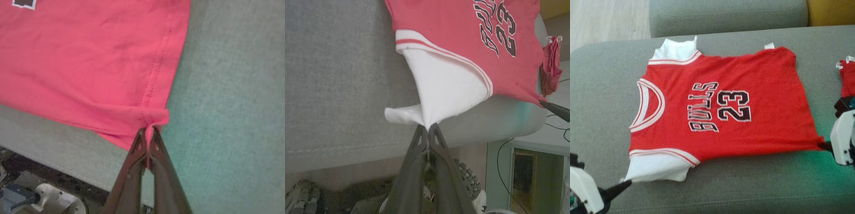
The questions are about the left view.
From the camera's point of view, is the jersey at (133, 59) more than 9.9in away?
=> No.
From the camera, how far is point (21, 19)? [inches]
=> I'd say 6in.
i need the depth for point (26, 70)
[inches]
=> About 6in.
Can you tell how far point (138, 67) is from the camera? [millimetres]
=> The camera is 138mm from point (138, 67).
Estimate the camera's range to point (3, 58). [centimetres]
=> About 16cm from the camera.
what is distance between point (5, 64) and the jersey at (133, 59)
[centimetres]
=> They're about 15cm apart.
